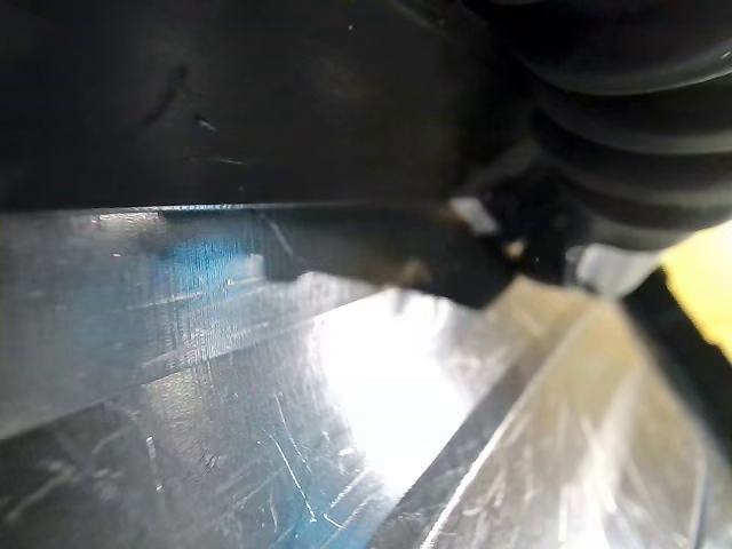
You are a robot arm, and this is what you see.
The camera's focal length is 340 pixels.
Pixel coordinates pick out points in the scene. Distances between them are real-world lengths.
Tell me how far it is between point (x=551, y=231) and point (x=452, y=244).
58 mm
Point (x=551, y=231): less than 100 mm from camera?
nope
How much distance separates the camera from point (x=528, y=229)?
194 mm
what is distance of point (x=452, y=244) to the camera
175 mm
